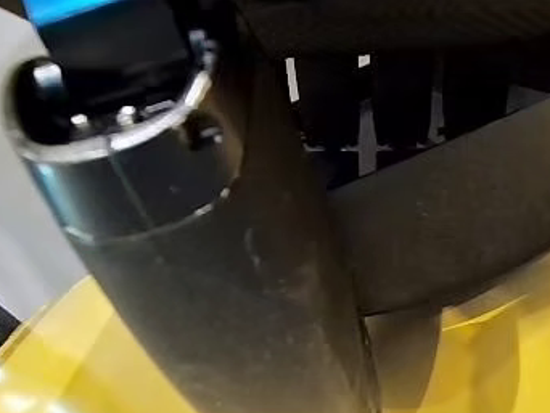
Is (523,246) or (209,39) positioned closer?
(209,39)

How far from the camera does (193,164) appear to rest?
0.065m

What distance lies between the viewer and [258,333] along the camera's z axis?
0.078 metres

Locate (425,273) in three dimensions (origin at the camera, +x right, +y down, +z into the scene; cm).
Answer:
(3.0, 1.3, 9.2)

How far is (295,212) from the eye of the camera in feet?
0.250

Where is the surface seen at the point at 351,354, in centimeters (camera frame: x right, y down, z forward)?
(1.4, 2.7, 8.6)

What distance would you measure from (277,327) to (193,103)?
0.037 meters

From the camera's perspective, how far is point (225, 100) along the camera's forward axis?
0.065 m

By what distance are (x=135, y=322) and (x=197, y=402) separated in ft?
0.065

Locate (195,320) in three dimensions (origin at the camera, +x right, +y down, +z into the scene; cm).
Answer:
(-1.2, 1.8, 7.7)

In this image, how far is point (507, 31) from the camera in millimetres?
66

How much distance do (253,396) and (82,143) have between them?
49mm

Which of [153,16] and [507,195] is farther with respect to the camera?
[507,195]

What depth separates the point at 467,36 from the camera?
0.068 m

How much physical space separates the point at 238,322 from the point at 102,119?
0.114ft

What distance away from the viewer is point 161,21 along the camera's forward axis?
6.3 cm

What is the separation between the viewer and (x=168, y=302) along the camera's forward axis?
0.076m

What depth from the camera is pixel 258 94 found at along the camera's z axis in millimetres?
70

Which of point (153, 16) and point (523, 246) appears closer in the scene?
point (153, 16)
